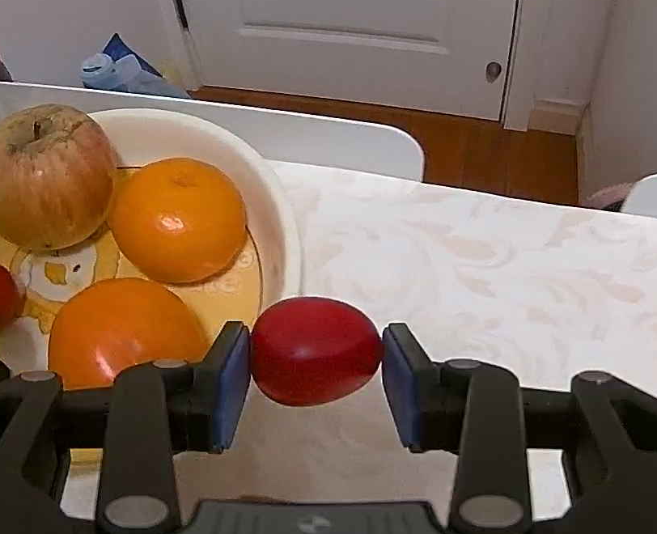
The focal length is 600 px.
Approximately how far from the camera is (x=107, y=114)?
299 mm

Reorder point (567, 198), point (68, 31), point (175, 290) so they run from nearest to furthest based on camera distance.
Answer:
point (175, 290) → point (68, 31) → point (567, 198)

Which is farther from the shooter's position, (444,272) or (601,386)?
(444,272)

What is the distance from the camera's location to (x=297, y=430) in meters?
0.24

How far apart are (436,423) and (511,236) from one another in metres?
0.20

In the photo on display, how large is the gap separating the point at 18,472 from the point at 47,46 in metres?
1.12

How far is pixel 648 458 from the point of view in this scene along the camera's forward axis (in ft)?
0.22

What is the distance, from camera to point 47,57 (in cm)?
99.0

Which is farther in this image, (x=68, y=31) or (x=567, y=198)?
(x=567, y=198)

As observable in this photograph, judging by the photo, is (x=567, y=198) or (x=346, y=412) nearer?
(x=346, y=412)

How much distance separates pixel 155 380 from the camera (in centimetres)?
9.4

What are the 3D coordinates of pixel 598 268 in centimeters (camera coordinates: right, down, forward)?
(12.8, 0.3, 26.7)

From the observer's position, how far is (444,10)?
1143 millimetres

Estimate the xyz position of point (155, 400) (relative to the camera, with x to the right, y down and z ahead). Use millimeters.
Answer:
(-26, 21, 87)

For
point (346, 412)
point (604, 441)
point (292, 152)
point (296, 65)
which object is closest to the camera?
point (604, 441)

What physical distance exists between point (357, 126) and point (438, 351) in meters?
0.11

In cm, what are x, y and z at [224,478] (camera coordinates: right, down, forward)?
(-4.0, 8.5, 22.8)

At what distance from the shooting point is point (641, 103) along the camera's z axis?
823 mm

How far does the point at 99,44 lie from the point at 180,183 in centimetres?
107.1

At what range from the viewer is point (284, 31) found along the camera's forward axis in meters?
1.29

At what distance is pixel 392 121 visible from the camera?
4.572 feet

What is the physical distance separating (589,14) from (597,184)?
0.35 metres

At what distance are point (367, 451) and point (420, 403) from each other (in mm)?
140
